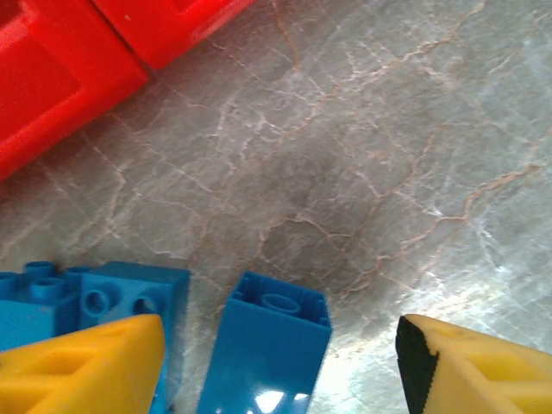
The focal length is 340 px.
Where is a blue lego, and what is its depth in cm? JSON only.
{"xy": [267, 354], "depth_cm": 9.5}
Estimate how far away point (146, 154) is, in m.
0.128
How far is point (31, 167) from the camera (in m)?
0.131
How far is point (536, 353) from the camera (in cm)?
6.8
